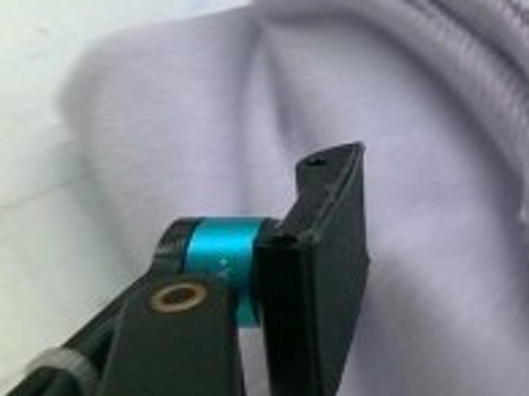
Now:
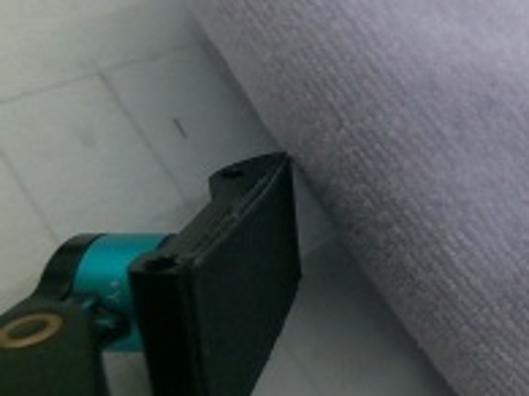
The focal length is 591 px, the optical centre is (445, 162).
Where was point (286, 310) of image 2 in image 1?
on the gripper
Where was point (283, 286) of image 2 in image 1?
on the gripper
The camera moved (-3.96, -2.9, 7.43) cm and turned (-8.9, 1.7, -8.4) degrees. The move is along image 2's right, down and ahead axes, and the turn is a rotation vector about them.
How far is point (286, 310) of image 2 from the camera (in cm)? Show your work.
Match in image 1: it moves with the camera, so can't triangulate
Depth by eye ≈ 9.2 cm
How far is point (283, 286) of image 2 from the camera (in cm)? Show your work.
Match in image 1: it moves with the camera, so can't triangulate
Depth by eye ≈ 8.5 cm
